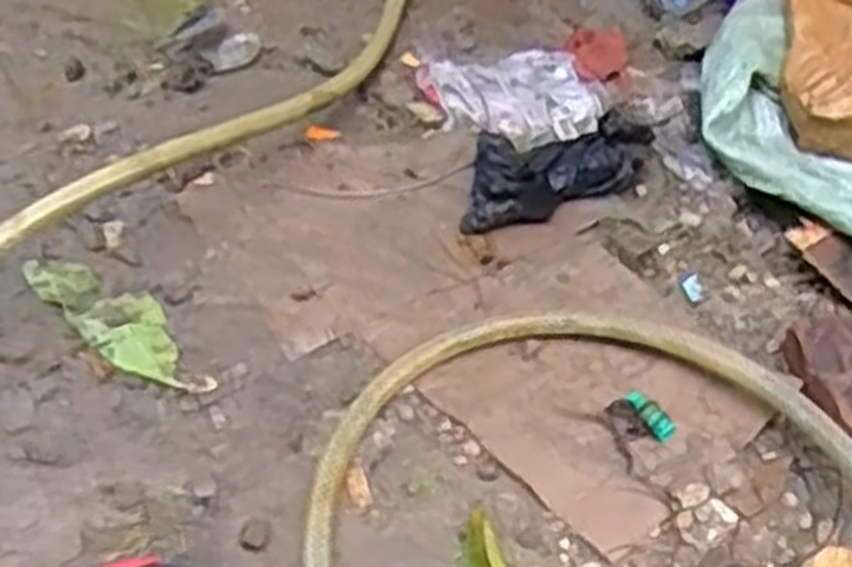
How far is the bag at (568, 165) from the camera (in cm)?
102.4
